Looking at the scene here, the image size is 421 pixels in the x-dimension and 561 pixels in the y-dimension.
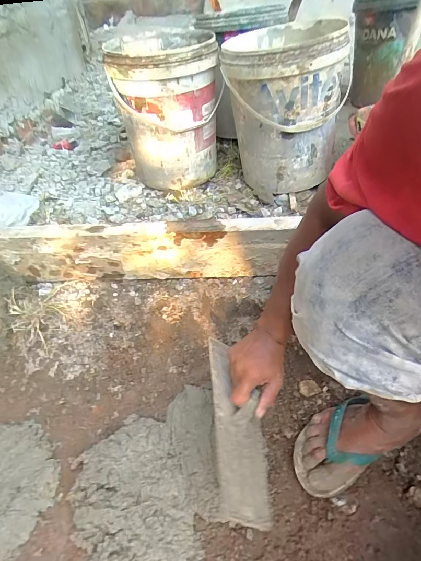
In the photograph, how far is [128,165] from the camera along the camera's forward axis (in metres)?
1.317

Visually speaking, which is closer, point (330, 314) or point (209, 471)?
point (330, 314)

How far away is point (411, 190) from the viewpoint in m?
0.255

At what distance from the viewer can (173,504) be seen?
526 millimetres

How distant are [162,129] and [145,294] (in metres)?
0.474

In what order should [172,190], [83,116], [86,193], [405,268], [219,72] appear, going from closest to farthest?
[405,268]
[219,72]
[172,190]
[86,193]
[83,116]

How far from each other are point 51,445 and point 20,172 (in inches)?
46.78

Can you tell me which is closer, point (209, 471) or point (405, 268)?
point (405, 268)

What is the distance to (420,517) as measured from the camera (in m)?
0.520

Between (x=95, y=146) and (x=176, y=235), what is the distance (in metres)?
1.112

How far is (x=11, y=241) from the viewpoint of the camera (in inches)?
28.31

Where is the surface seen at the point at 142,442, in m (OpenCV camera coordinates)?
(-0.121, 0.289, 0.593)

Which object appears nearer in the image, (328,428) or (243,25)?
(328,428)

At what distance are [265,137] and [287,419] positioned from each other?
26.81 inches

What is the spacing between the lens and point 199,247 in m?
0.695

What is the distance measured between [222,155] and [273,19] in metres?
0.426

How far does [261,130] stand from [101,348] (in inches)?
26.69

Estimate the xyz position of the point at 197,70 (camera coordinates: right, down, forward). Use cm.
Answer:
(-3.2, -52.4, 83.1)

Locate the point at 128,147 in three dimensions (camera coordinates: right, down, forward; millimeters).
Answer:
(-366, -593, 1478)

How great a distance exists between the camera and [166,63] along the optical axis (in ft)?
2.654

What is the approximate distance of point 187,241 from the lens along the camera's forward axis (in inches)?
27.03

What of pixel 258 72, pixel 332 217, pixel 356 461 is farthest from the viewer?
pixel 258 72

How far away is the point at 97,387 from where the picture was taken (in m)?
0.692
